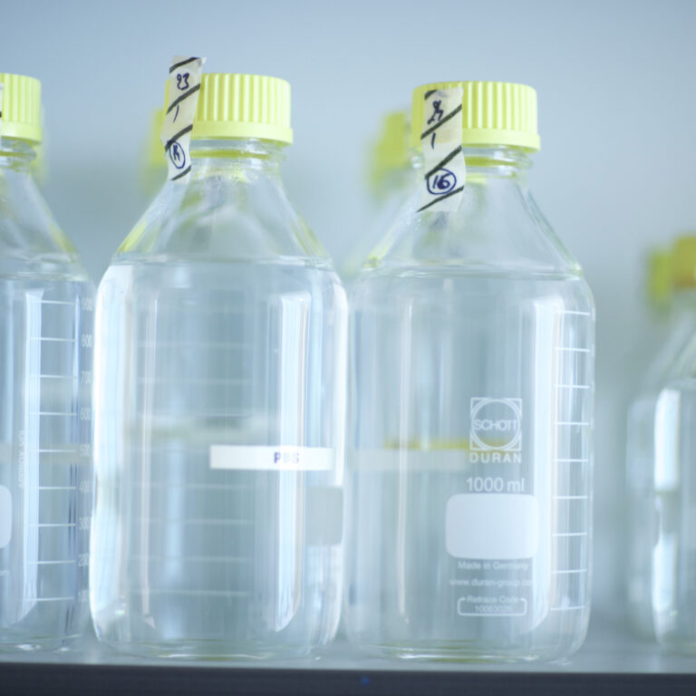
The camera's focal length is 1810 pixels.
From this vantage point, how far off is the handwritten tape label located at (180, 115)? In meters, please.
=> 0.727 m.
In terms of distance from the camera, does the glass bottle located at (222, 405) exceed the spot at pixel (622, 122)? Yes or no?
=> No
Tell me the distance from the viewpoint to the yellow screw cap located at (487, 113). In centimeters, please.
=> Around 73.4 cm.
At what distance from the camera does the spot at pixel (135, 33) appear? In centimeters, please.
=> It's roughly 84.4 cm from the lens.
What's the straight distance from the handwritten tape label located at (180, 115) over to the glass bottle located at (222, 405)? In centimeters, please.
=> About 11.7 cm apart.
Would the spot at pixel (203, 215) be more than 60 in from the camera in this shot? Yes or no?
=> No
